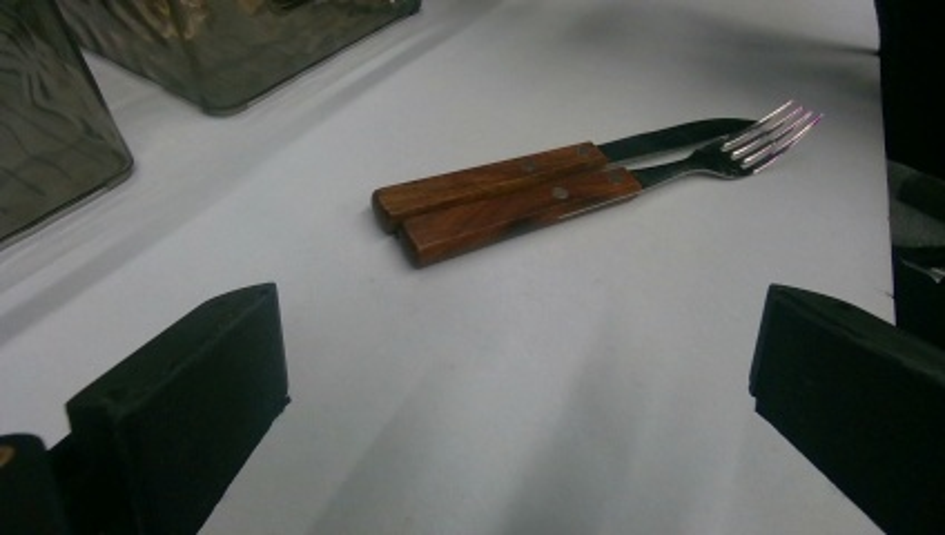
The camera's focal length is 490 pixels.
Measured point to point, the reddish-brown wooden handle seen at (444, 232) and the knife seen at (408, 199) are 18mm apart.
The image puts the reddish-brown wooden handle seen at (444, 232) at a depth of 161mm.
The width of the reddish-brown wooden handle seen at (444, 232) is 14mm.
